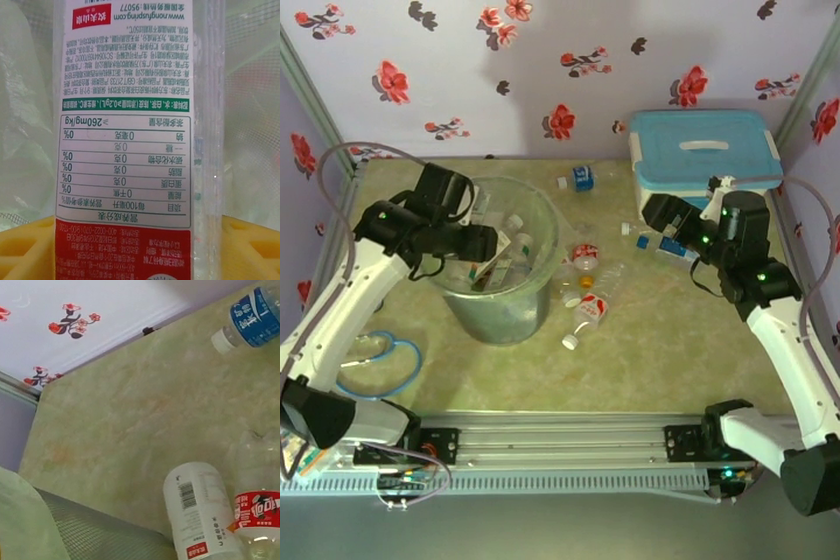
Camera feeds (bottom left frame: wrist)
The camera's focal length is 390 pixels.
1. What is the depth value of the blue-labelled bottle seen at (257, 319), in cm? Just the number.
44.1
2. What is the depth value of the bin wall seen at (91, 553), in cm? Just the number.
34.2
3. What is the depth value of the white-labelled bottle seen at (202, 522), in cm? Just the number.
38.5
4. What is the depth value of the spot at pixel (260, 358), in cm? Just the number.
48.7
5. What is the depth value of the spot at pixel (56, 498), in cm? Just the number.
37.6
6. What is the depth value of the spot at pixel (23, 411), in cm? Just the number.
99.2
